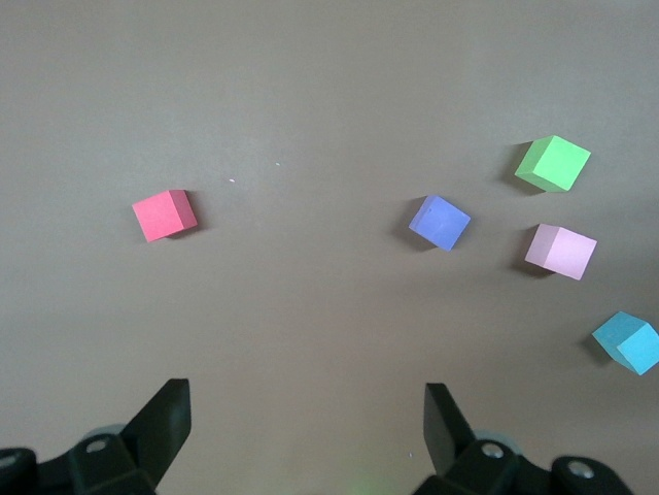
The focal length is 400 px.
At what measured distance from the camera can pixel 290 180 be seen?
2.047 ft

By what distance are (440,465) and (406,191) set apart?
0.53 m

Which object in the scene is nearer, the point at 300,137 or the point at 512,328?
the point at 300,137

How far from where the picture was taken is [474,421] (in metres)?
0.68

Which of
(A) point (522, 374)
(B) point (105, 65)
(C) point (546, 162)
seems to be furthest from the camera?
(A) point (522, 374)

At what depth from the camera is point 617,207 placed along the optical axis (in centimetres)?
62.5

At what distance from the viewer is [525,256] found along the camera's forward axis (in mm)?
639

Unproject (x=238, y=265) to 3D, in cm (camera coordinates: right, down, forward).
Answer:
(-15.3, 2.2, 64.6)

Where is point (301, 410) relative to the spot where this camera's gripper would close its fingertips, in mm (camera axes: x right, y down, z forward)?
(-44, 210, 519)

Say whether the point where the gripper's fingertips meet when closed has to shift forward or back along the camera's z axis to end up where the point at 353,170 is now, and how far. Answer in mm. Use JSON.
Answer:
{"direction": "forward", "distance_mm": 456}

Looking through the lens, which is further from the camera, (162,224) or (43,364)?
(43,364)

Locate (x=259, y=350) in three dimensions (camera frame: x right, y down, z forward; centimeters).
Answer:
(-12.2, 16.4, 66.8)

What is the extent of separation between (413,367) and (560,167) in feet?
1.25

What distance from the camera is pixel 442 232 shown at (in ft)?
1.88

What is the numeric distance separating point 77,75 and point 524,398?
2.908 ft

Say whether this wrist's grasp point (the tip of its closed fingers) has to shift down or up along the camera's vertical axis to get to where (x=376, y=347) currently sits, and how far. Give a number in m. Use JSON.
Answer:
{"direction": "down", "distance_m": 0.096}

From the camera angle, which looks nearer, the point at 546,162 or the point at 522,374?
the point at 546,162

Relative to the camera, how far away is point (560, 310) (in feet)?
2.13

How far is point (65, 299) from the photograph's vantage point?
65.9cm

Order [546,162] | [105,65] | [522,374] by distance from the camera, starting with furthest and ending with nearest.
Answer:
[522,374] → [105,65] → [546,162]

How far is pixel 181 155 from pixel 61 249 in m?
0.26

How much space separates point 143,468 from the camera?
120 millimetres

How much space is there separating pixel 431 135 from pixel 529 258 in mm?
245

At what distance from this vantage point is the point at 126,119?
0.61m

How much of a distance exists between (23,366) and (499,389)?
2.672ft

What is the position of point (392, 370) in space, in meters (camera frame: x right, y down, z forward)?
(0.101, 0.199, 0.670)

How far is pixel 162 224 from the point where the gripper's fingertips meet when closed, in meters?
0.50
